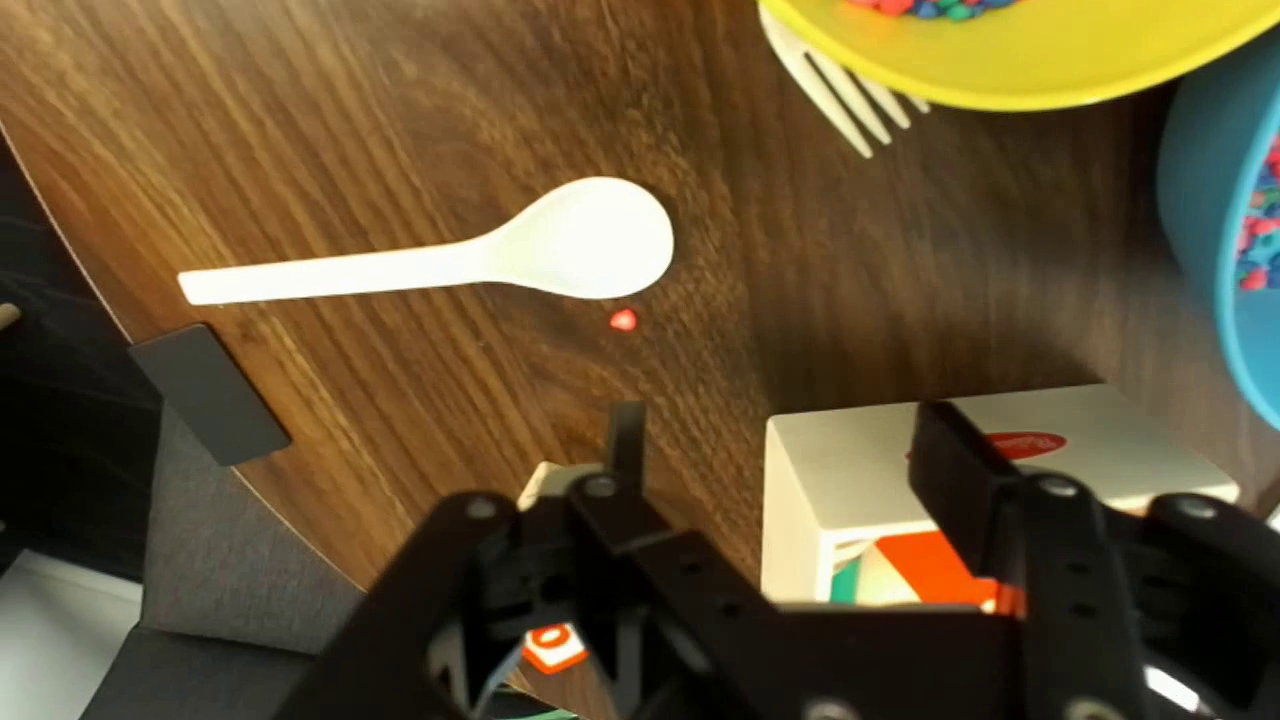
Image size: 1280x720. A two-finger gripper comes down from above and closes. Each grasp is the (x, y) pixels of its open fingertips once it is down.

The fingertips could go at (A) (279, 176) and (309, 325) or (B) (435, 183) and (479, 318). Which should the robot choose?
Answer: B

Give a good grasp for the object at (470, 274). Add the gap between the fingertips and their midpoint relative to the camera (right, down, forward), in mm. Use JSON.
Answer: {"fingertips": [[448, 191], [463, 307]], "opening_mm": 37, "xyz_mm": [-57, -34, 222]}

